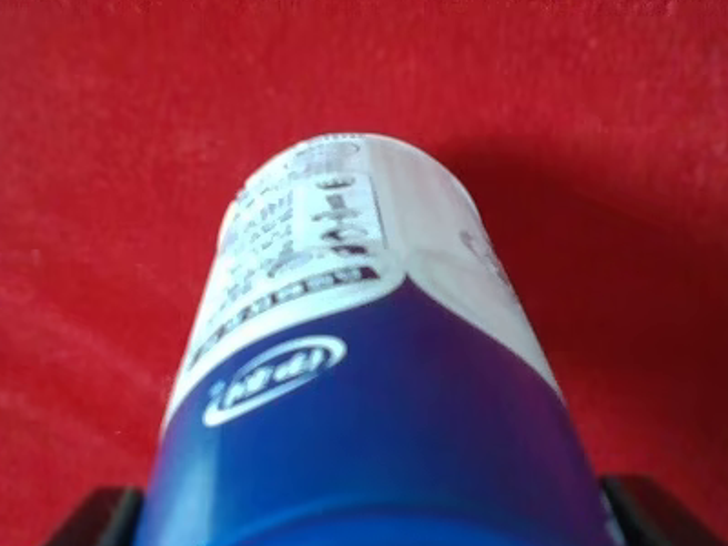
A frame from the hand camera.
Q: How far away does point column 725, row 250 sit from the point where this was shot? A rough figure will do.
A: About 26 centimeters.
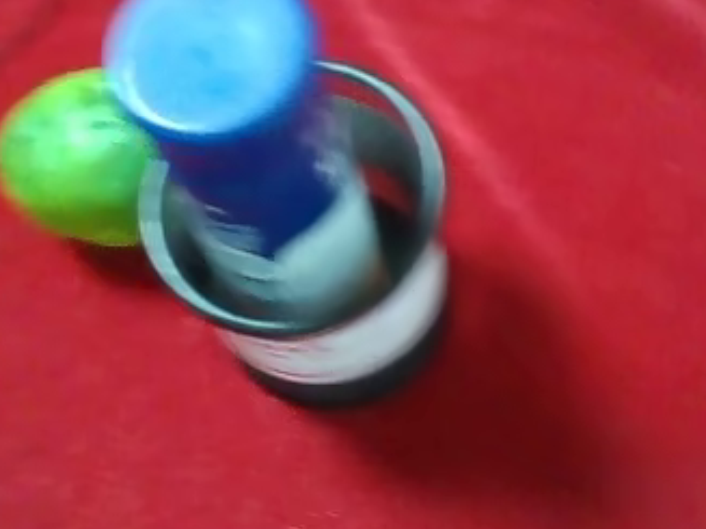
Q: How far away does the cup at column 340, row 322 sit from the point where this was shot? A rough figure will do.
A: About 37 centimeters.
